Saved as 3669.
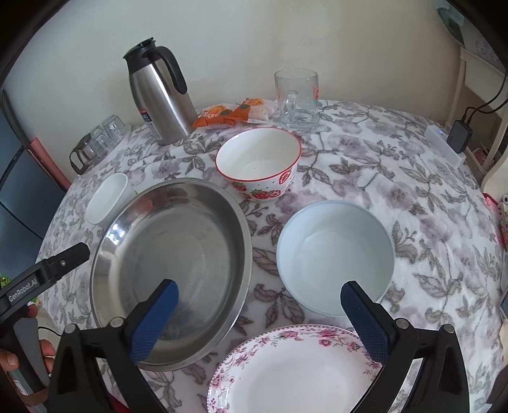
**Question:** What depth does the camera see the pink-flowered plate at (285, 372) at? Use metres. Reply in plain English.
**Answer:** Around 0.156 m.

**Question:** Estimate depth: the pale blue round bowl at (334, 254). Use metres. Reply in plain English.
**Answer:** It's roughly 0.198 m from the lens.

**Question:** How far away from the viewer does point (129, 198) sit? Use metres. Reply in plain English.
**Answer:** Estimated at 0.285 m.

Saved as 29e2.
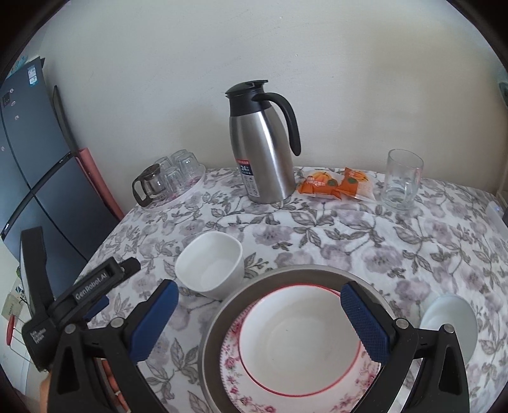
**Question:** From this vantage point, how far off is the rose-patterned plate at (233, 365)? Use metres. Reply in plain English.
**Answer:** 0.185 m.

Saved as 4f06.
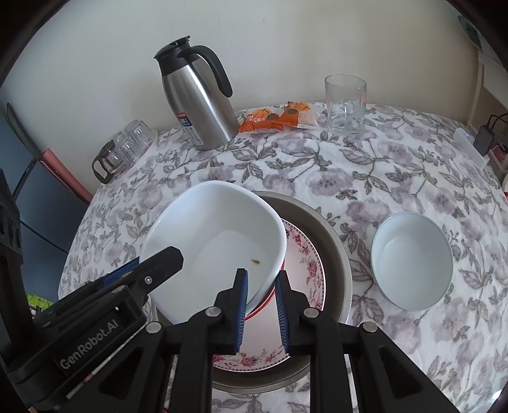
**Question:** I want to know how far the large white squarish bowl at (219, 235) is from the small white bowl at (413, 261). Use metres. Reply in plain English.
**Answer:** Around 0.241 m.

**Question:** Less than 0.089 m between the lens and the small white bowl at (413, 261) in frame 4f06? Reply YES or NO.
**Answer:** NO

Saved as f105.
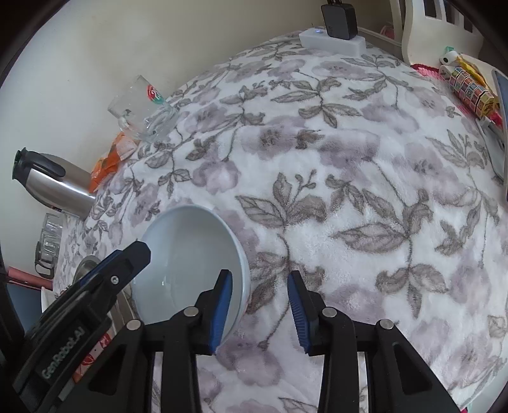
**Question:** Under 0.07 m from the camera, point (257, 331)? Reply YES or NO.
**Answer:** NO

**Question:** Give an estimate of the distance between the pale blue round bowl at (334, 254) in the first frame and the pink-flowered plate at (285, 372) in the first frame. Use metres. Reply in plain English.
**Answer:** Close to 0.137 m.

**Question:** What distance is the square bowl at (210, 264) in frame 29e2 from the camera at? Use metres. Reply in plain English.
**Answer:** Approximately 0.362 m.

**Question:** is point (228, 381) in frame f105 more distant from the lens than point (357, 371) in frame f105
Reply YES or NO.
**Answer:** YES

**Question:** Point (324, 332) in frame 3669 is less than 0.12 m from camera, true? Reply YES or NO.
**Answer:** NO

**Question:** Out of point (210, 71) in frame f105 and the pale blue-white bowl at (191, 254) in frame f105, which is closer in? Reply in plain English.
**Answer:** The pale blue-white bowl at (191, 254) in frame f105 is nearer the lens.

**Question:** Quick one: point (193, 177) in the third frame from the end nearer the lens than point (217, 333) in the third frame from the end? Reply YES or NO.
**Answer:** NO

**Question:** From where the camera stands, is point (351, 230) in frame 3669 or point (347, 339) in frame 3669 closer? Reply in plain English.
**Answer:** I'd say point (347, 339) in frame 3669.

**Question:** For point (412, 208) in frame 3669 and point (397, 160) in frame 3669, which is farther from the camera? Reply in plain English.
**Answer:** Point (397, 160) in frame 3669 is farther.

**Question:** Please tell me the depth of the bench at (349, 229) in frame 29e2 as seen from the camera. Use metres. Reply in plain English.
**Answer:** It's 0.340 m away.

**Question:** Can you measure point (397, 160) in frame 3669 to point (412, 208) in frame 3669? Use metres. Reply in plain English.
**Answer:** That's roughly 0.105 m.

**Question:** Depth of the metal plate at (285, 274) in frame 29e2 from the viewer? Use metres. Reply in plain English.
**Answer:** About 0.249 m.

